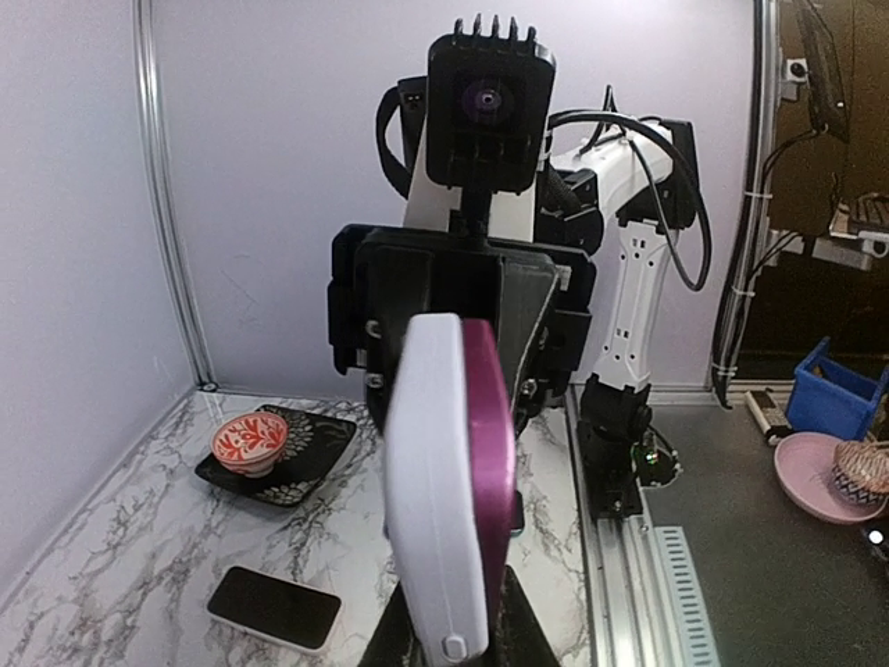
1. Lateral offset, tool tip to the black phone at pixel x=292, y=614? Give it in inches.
Estimate: 6.6 in left.
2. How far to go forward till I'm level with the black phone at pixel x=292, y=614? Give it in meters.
0.193 m.
